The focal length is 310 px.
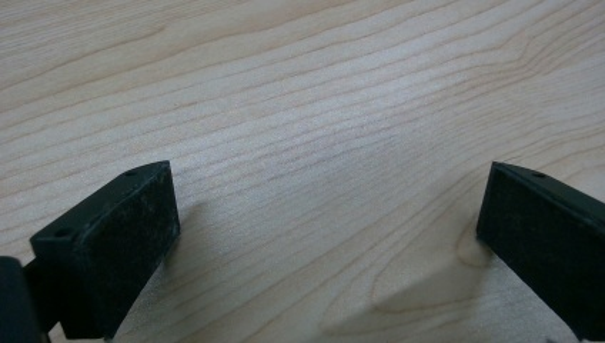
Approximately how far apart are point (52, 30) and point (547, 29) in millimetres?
210

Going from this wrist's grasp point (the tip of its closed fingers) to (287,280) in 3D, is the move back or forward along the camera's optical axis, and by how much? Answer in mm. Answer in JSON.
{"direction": "back", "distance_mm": 22}

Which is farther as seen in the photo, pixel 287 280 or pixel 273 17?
pixel 273 17

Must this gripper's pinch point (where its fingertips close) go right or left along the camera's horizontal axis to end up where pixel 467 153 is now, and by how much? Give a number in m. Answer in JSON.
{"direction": "right", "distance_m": 0.047}

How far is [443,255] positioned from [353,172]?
3.7 centimetres

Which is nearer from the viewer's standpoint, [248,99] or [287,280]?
[287,280]

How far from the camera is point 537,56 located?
0.410ft

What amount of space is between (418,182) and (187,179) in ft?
0.25

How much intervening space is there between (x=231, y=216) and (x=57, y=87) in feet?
0.29

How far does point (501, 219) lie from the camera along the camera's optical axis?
76 mm

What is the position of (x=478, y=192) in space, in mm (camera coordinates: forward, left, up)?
(101, -58, -7)

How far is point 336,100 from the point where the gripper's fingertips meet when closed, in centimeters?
2.9

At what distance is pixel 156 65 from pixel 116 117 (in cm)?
2.7

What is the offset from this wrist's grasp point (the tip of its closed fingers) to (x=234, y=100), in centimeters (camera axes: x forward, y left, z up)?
(0.4, 3.5, 2.8)

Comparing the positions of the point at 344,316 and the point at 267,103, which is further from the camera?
the point at 267,103

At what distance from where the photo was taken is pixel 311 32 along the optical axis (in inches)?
5.11

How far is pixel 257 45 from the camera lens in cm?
12.7

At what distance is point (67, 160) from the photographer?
105mm

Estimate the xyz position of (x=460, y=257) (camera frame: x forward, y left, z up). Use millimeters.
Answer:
(92, -47, -26)

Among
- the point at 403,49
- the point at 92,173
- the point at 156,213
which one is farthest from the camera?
the point at 403,49

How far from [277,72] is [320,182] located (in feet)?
0.16

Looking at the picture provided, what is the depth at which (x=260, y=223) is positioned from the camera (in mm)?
97

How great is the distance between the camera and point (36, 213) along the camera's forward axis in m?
0.10

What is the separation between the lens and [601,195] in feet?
0.33

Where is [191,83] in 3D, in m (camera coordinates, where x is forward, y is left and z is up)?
(0.119, 0.043, 0.034)

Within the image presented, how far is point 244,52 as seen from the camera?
12.5 cm

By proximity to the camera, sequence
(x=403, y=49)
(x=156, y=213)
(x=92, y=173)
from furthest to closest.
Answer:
(x=403, y=49), (x=92, y=173), (x=156, y=213)
